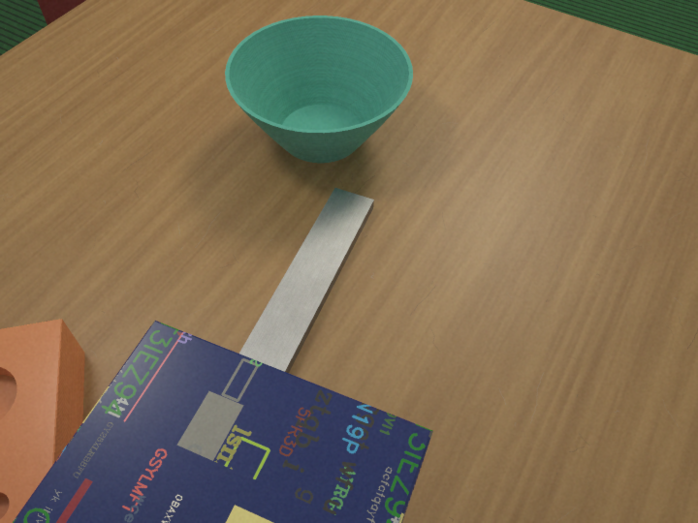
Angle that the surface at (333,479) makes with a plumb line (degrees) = 90
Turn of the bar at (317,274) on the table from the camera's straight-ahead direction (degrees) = 21
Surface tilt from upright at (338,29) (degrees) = 25
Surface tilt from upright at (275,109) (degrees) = 31
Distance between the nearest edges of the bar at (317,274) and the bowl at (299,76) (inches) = 1
